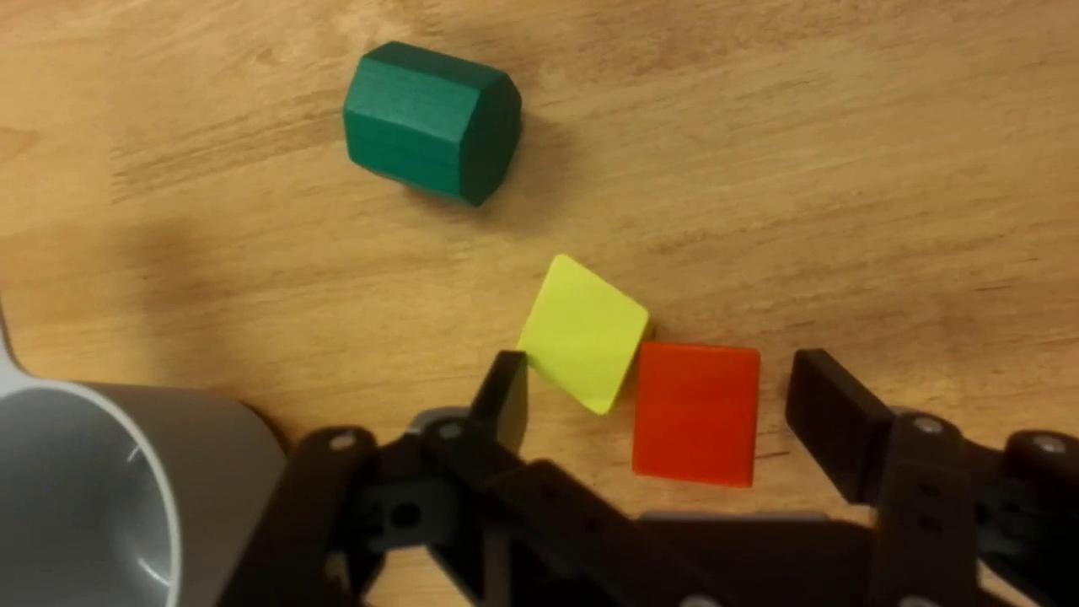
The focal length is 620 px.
> If someone who confuses left with right were asked to point at the object on the right here, which would they point at, the small red cube-shaped block at (x=695, y=428) or the green many-sided block at (x=432, y=104)?
[A] the green many-sided block [B] the small red cube-shaped block
[A]
> Would light from a torch held at the round light grey long-handled cup at (x=114, y=550) have to travel right or left across the picture to reach the green many-sided block at (x=432, y=104)?
[A] right [B] left
[A]
> Measuring distance in pixels from the image's bottom edge, which of the small red cube-shaped block at (x=695, y=428) or the round light grey long-handled cup at (x=114, y=550) is closer?
[A] the round light grey long-handled cup [B] the small red cube-shaped block
[A]
> Reading this image like a line of Arabic text, which would you reach first, the small red cube-shaped block at (x=695, y=428) or the round light grey long-handled cup at (x=114, y=550)?
[A] the round light grey long-handled cup [B] the small red cube-shaped block
[B]
